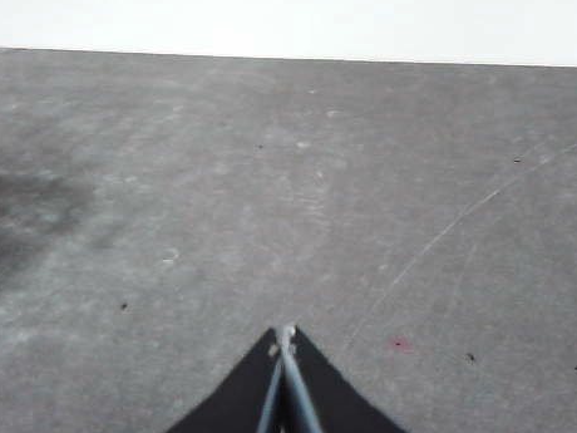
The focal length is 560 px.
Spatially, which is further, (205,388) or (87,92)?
(87,92)

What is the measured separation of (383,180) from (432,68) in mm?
318

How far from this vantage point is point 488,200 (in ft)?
1.425

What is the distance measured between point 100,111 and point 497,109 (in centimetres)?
41.8

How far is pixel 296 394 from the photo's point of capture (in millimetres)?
99

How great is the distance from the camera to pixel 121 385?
28.0 centimetres

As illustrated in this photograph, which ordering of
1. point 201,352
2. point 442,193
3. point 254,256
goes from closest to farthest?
1. point 201,352
2. point 254,256
3. point 442,193

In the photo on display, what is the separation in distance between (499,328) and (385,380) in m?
0.078

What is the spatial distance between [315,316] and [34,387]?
5.94 inches

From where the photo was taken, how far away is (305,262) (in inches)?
14.48

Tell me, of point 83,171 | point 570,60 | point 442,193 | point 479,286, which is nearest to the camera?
point 479,286

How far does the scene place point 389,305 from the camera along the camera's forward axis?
33.0 cm

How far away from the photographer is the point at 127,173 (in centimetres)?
48.2

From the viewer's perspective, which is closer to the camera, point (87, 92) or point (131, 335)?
point (131, 335)

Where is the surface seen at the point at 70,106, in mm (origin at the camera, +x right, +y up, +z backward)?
(-238, 121, -623)

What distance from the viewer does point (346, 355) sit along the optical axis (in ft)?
0.970

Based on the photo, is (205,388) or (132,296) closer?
(205,388)

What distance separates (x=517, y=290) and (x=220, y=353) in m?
0.180

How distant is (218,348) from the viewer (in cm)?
30.2

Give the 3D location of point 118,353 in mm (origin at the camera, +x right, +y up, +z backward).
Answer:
(-91, -73, -299)

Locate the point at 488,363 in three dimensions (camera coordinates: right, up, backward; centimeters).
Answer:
(10.3, -7.6, -29.1)

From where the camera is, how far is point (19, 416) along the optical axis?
26.5cm

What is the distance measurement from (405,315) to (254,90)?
1.342 feet
